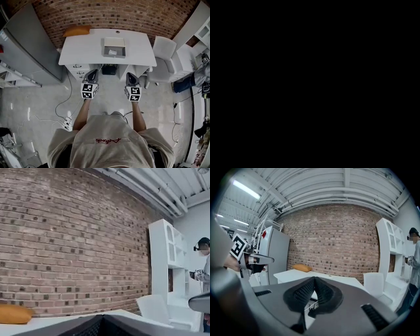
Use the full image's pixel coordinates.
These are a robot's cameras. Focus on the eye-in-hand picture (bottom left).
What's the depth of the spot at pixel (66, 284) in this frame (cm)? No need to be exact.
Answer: Maybe 87 cm.
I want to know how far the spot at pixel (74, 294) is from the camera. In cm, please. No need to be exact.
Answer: Close to 89 cm.
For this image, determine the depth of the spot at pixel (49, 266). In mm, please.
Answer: Looks like 822 mm.
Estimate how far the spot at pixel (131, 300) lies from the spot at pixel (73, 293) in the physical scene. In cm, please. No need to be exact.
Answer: 77 cm
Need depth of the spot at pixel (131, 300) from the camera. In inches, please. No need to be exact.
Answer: I'd say 49 in.
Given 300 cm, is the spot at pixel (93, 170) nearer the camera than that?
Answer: yes
